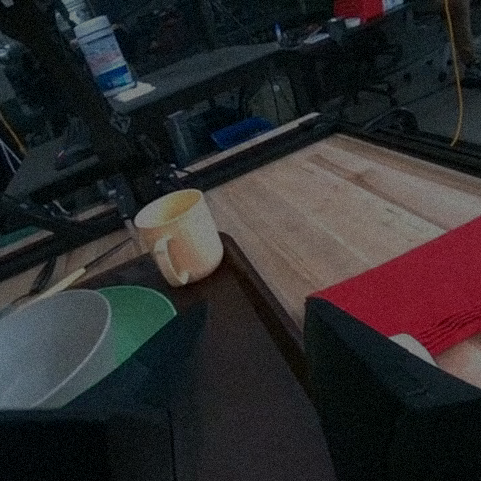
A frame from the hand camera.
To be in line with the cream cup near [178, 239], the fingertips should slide 5 centimetres to the left.
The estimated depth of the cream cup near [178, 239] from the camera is 48 centimetres.
